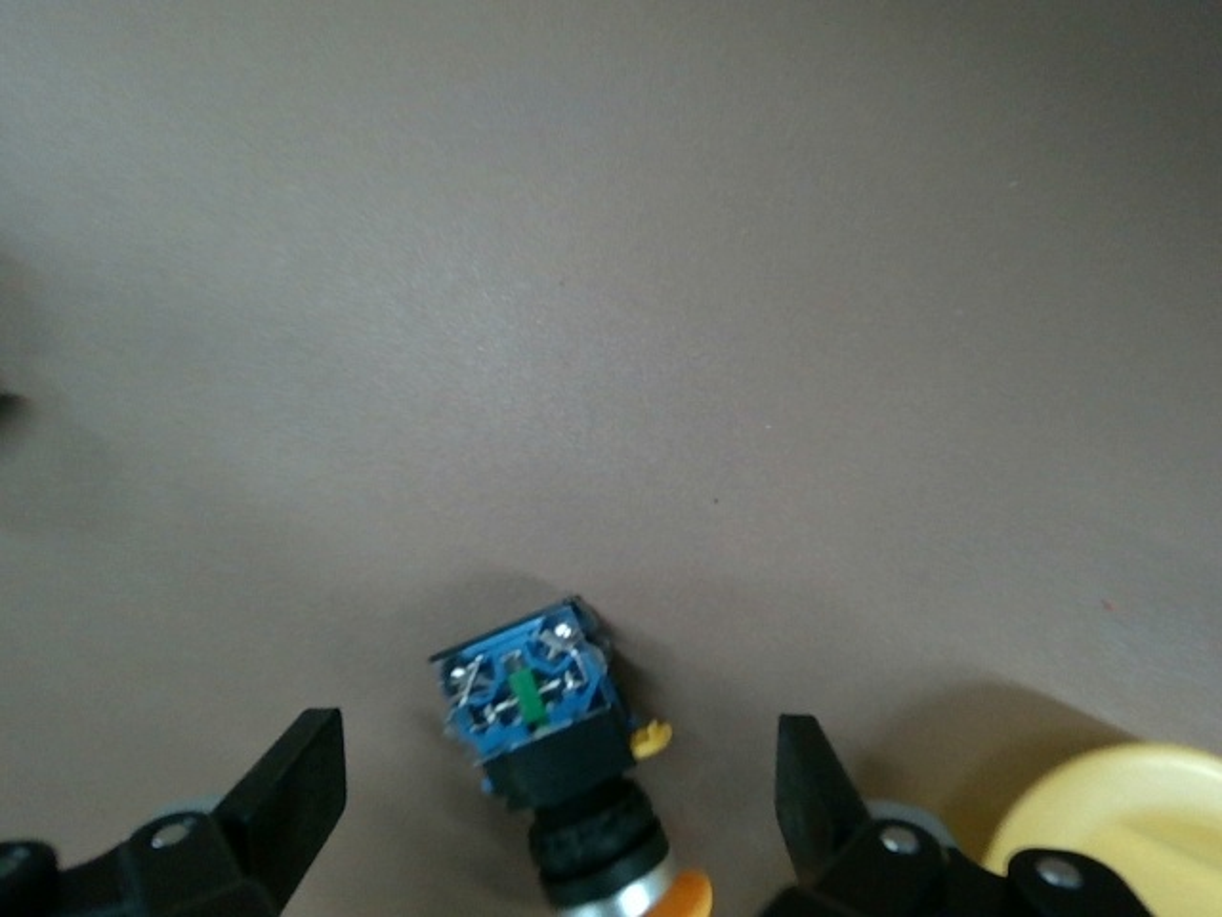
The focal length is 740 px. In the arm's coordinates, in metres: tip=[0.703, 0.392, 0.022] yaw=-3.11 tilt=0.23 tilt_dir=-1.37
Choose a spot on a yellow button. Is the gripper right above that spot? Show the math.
Yellow button: at (545, 734)
Where the gripper would land: (567, 730)
Error right in the picture ≈ -0.004 m
Error up in the picture ≈ 0.002 m
Picture right, in the arm's axes = (cos(yaw), sin(yaw)) = (cos(-3.11), sin(-3.11)) = (-1.000, -0.032)
Picture up, in the arm's axes = (-sin(yaw), cos(yaw)) = (0.032, -1.000)
Move = error right · picture right + error up · picture up = -0.004 · (-1.000, -0.032) + 0.002 · (0.032, -1.000) = (0.004, -0.002) m
New position = tip + move = (0.703, 0.392) + (0.004, -0.002) = (0.707, 0.390) m
Distance to move = √(0.004² + (-0.002)²) = 0.004 m
Lined up (within 0.02 m)? 0.004 < 0.02, so yes
